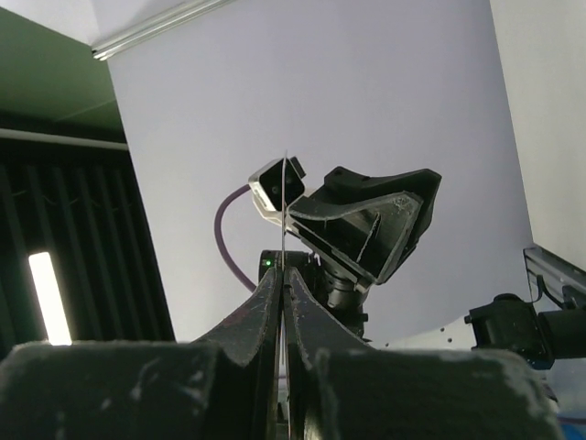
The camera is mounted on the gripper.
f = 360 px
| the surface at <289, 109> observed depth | 85.4 centimeters |
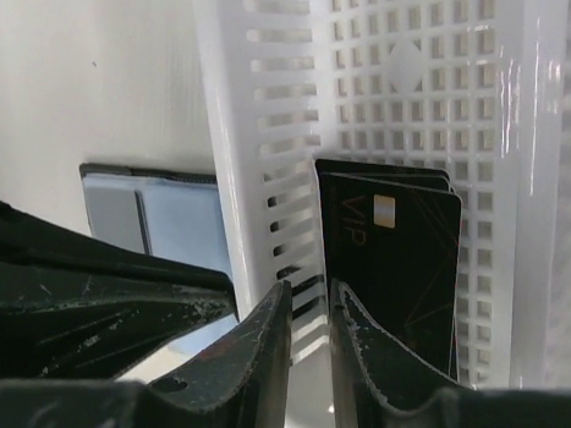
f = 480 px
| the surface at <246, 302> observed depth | 17.9 centimeters |
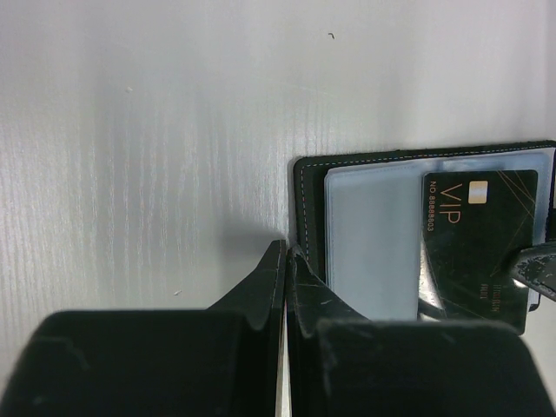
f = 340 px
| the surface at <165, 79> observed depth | 12.4 centimeters |
